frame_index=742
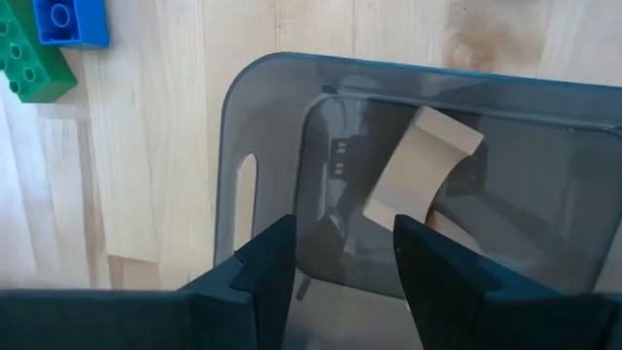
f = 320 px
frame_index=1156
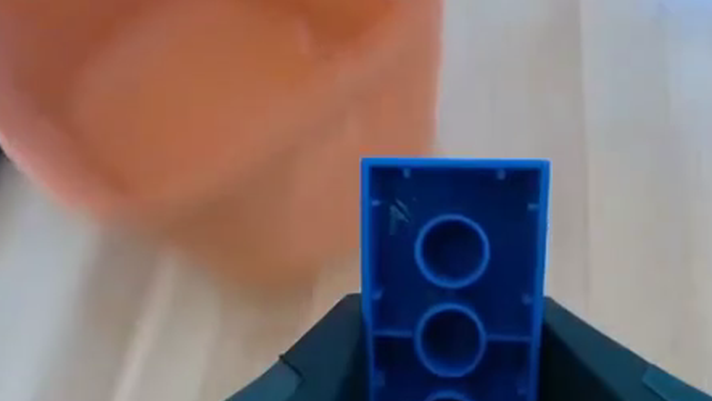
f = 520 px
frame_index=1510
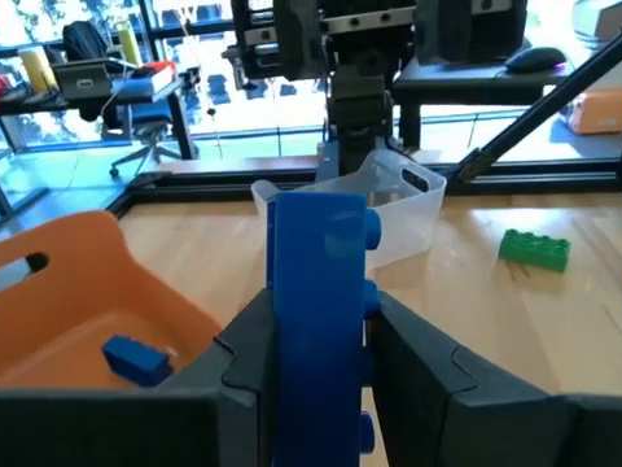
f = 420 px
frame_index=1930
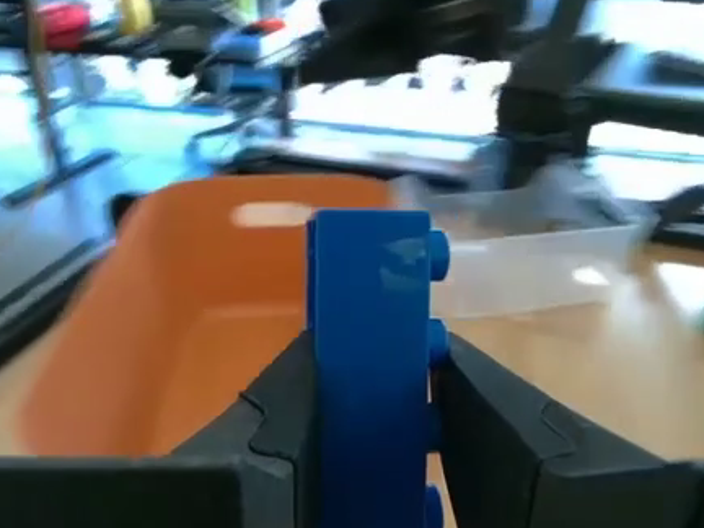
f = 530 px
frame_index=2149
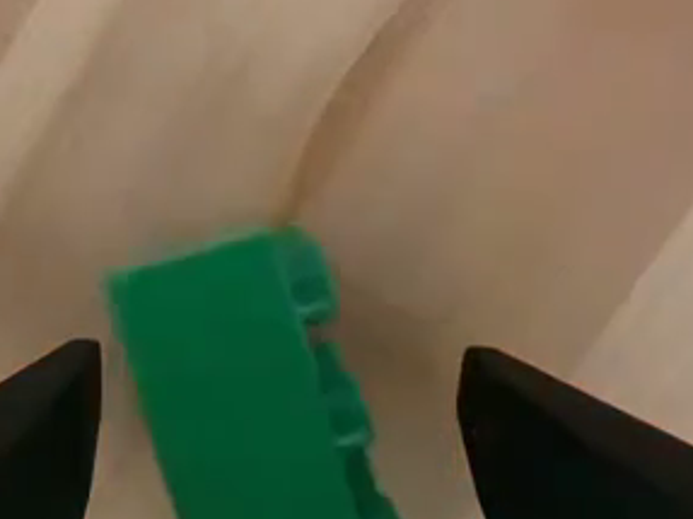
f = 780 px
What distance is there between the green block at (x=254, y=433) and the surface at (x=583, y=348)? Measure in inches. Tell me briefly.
Around 2.2 inches.
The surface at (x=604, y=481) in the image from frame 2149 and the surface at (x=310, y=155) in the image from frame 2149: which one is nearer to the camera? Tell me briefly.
That would be the surface at (x=604, y=481) in the image from frame 2149.
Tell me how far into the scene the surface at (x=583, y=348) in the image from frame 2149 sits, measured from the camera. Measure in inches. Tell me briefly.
I'd estimate 5.2 inches.
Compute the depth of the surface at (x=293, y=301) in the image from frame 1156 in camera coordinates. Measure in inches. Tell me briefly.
About 11.6 inches from the camera.
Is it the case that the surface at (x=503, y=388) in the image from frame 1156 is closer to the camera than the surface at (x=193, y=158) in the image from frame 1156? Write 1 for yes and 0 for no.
1
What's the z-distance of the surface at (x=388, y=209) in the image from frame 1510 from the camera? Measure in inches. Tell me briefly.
Looks like 17.5 inches.
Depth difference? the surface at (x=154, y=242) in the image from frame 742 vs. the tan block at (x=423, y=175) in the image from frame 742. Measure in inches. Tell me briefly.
Looks like 2.4 inches.
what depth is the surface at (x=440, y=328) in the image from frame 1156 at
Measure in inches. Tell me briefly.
The depth is 3.6 inches.
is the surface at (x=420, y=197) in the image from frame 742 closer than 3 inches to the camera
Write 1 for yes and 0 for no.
0
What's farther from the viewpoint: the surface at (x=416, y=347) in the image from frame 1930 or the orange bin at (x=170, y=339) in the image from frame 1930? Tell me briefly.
The more distant is the orange bin at (x=170, y=339) in the image from frame 1930.
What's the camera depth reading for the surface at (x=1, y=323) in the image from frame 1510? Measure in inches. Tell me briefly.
Approximately 14.4 inches.
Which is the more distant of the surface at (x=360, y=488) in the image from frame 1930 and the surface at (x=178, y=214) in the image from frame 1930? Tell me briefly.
The surface at (x=178, y=214) in the image from frame 1930 is the farther one.
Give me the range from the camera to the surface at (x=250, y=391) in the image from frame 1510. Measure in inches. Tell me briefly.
About 2.3 inches.
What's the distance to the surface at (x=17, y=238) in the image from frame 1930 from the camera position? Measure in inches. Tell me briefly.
Its depth is about 90.3 inches.
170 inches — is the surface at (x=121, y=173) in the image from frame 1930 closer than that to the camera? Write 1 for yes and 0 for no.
1
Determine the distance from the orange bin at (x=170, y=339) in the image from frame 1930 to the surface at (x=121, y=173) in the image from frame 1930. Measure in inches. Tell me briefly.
Around 112.4 inches, point to point.
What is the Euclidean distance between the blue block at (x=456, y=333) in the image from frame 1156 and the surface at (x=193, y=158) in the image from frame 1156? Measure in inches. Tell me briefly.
~11.5 inches
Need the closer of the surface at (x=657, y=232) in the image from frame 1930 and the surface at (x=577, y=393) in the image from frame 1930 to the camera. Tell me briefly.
That would be the surface at (x=577, y=393) in the image from frame 1930.
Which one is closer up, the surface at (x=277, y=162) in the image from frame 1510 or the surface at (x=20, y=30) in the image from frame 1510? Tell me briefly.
Looks like the surface at (x=277, y=162) in the image from frame 1510.
